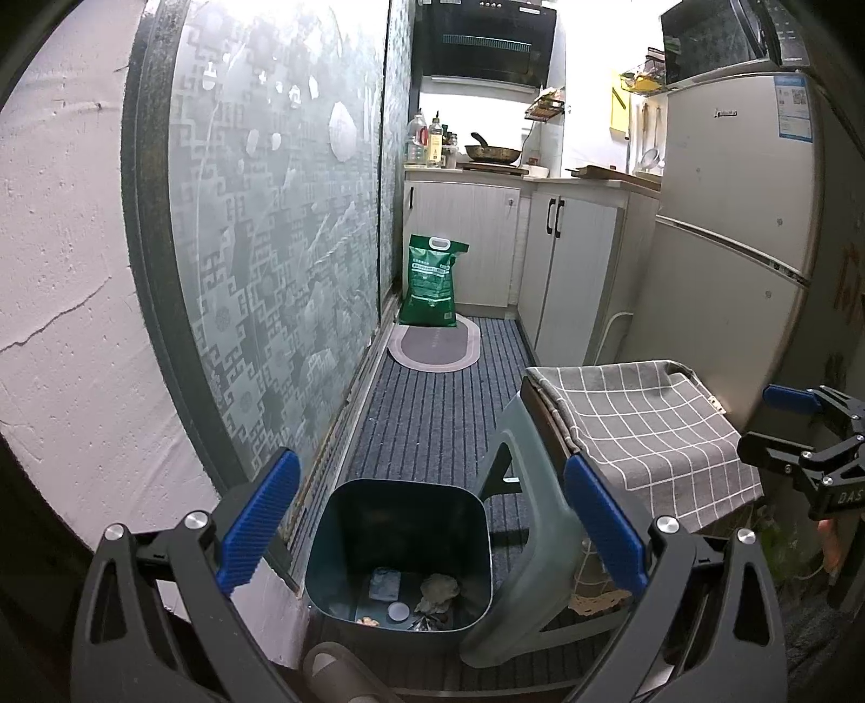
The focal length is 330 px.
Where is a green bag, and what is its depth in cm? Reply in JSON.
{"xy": [427, 306], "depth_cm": 150.9}
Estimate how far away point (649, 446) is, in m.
0.297
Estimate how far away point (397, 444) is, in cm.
91.1
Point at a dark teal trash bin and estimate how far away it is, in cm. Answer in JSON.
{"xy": [419, 530], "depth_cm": 50.8}
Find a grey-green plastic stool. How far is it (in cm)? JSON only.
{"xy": [536, 589], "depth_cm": 27.8}
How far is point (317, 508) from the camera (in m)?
0.619
